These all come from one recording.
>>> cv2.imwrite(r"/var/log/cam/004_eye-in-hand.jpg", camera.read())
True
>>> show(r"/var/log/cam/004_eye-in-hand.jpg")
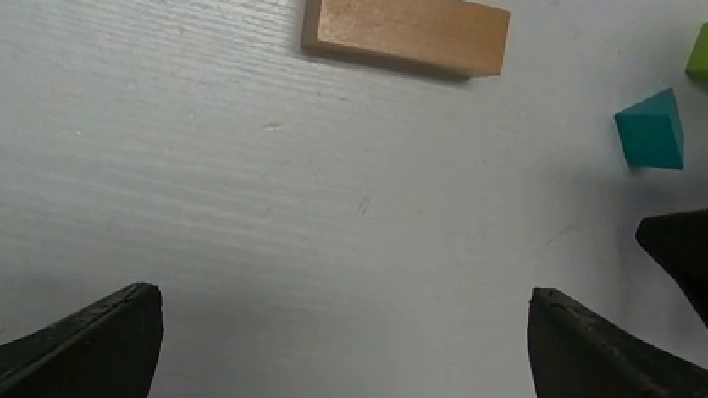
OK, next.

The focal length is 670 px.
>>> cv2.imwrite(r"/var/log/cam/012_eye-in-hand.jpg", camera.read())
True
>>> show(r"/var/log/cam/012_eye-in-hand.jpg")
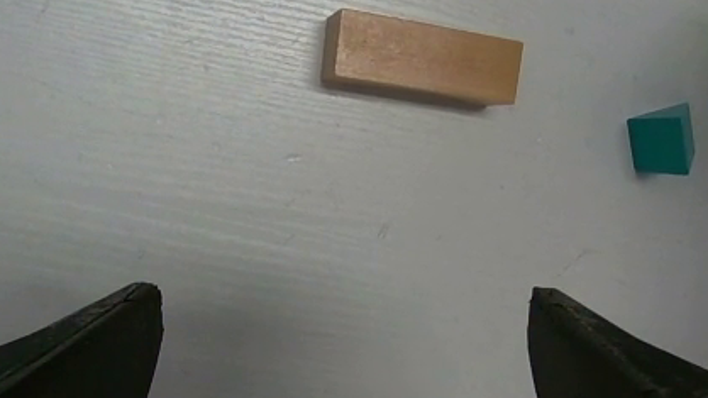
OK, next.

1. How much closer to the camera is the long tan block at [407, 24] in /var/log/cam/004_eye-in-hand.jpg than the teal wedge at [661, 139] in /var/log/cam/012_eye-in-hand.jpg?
5.1 cm
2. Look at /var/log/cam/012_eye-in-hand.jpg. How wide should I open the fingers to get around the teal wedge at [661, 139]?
2.8 cm
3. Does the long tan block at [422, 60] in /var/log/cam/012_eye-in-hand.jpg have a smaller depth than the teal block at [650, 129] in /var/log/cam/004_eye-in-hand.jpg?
Yes
